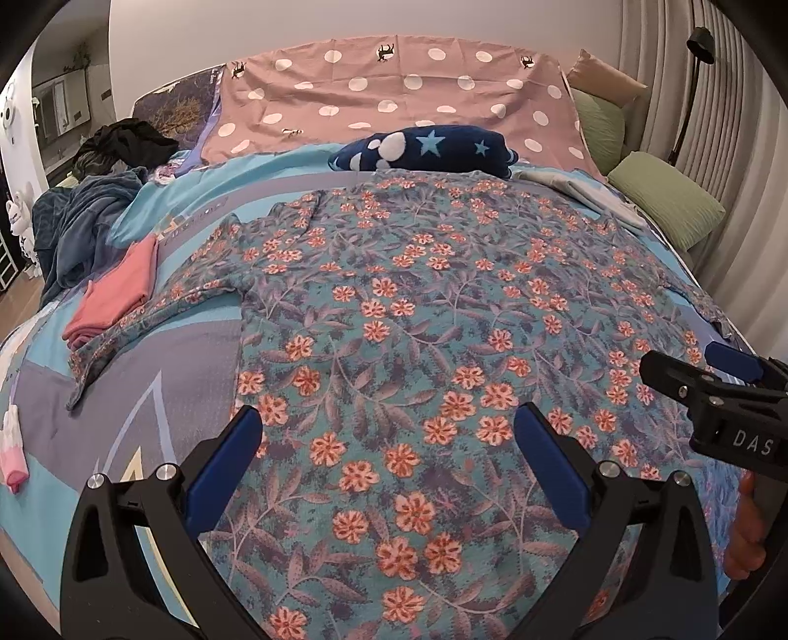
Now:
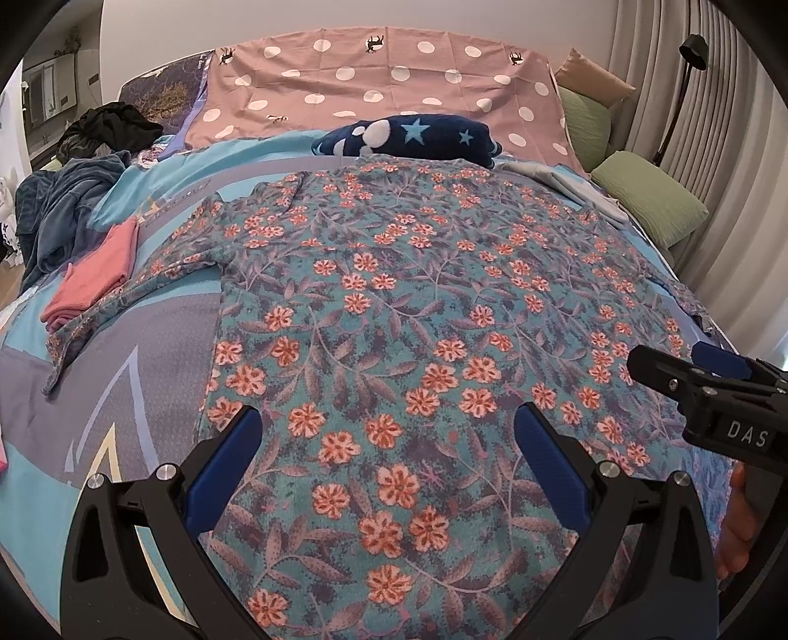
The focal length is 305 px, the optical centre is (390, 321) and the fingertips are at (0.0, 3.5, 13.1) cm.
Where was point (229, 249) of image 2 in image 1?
[248, 275]
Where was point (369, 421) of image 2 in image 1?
[388, 450]
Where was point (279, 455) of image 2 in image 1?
[302, 482]
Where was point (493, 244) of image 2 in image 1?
[512, 262]
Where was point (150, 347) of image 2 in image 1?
[174, 373]
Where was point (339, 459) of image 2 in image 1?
[359, 487]
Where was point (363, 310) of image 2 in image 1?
[382, 338]
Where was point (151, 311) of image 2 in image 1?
[173, 336]
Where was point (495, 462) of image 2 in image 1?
[509, 488]
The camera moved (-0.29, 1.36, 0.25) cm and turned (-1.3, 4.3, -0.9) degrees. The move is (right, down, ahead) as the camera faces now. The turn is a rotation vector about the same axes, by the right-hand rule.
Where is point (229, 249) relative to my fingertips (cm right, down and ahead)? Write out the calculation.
In image 1: (248, 275)
Lens distortion: too large to triangulate
Depth ≈ 23.1 cm
Right of the camera ≈ -13.9 cm
Down from the camera ≈ -6.2 cm
From the fingertips = (right, down, depth) - fingertips = (-13.9, -6.2, 23.1) - (0.0, 3.5, 13.1) = (-13.9, -9.7, 10.0) cm
Would the fingertips close on that exact spot? no
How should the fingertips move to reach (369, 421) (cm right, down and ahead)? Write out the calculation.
In image 1: (388, 450)
Lens distortion: too large to triangulate
Depth ≈ 14.8 cm
Right of the camera ≈ -1.1 cm
Down from the camera ≈ 5.0 cm
From the fingertips = (right, down, depth) - fingertips = (-1.1, 5.0, 14.8) - (0.0, 3.5, 13.1) = (-1.1, 1.5, 1.7) cm
Would the fingertips close on that exact spot? no
